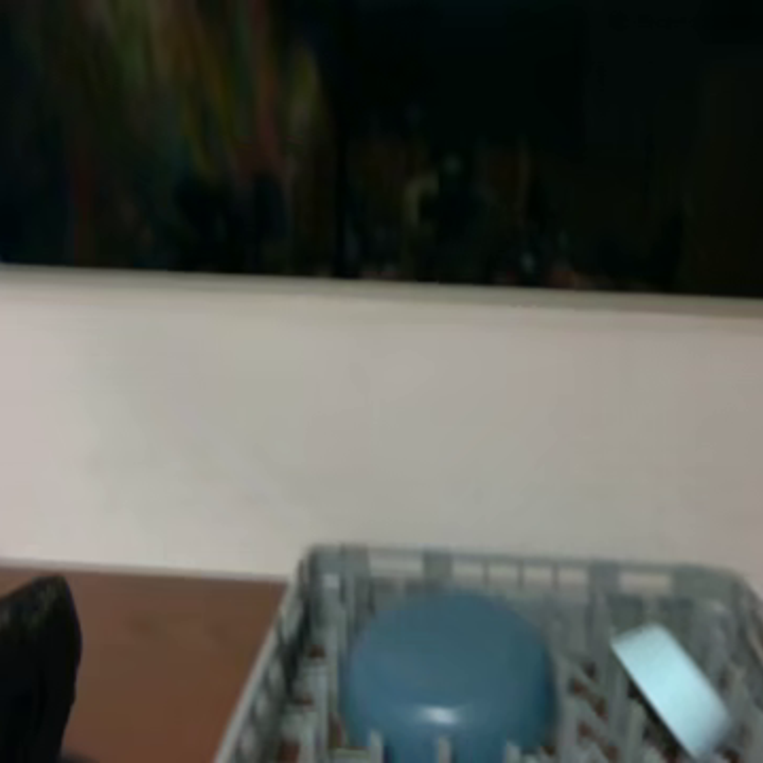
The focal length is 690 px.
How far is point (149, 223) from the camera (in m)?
0.776
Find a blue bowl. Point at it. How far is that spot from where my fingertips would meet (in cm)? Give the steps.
Where the fingertips would meet: pixel (430, 630), depth ≈ 9.5 cm
Blue bowl: pixel (446, 677), depth ≈ 58.1 cm
Ahead = object depth - fingertip depth = 58.1 - 9.5 = 48.6 cm
Right of the fingertips ≈ 1.2 cm
Down from the fingertips ≈ 21.8 cm
Distance = √(ahead² + right² + down²) = √(48.6² + 1.2² + 21.8²) = 53.3 cm
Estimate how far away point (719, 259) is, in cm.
77.1
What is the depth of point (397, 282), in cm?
78.8
